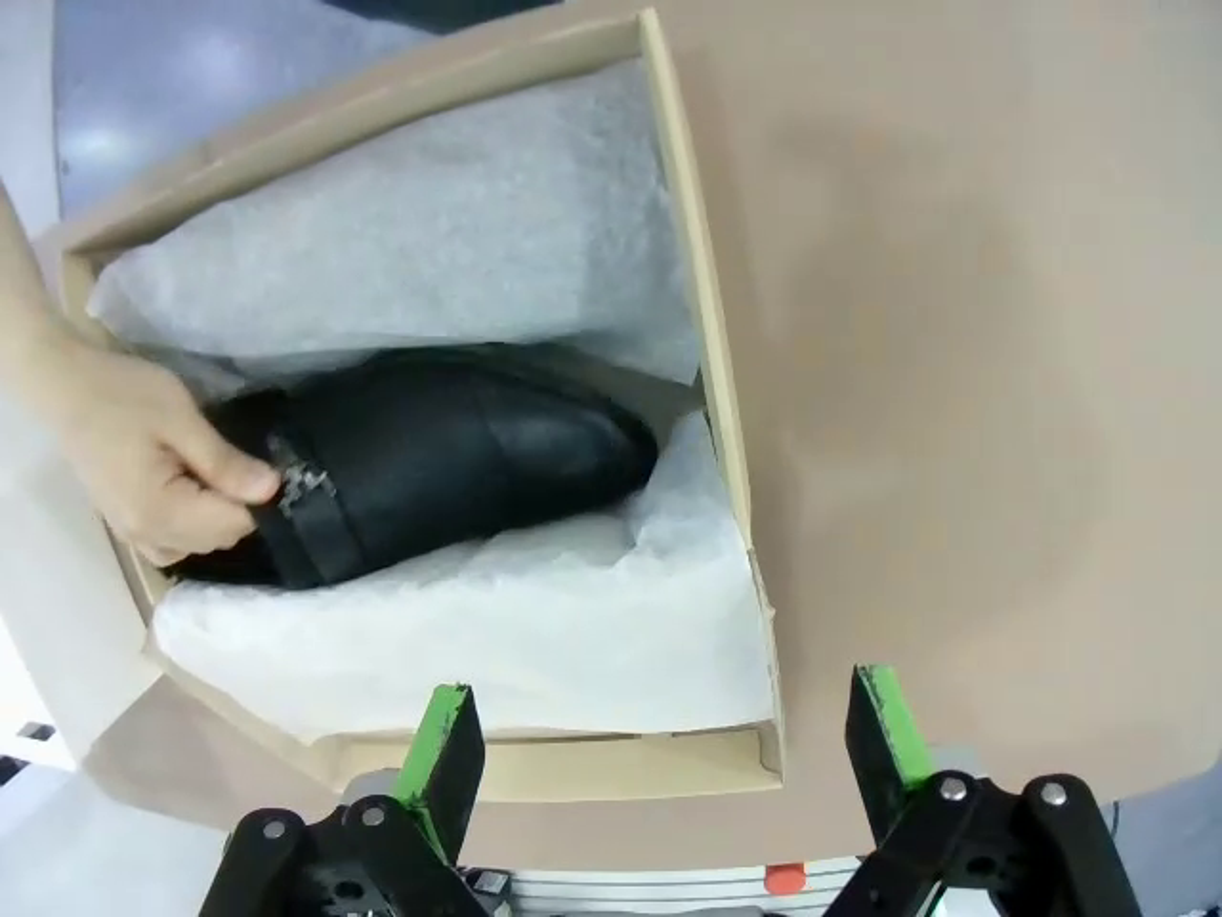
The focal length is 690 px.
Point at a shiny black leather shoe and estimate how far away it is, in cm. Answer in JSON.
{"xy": [409, 453], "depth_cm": 30.0}
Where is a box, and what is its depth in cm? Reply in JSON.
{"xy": [537, 768], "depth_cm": 44.5}
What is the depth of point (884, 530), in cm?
37.9
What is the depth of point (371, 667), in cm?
35.1
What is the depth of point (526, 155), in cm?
27.1
